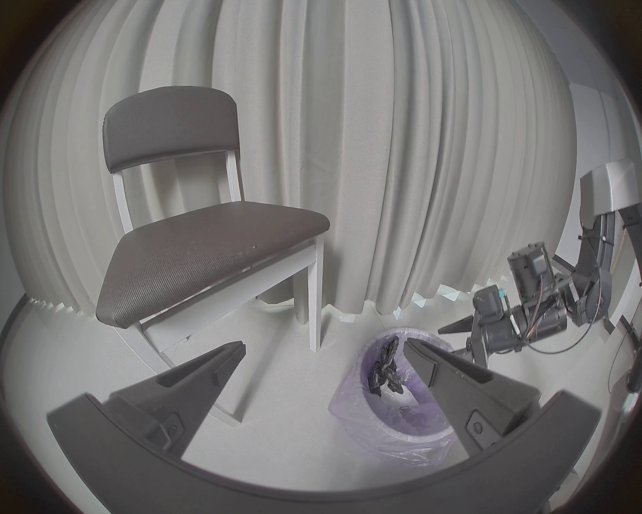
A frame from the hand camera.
point (279, 163) vs point (329, 294) farther:
point (329, 294)
depth reading for point (400, 245):
52.2 cm
point (263, 162) depth:
43.8 cm
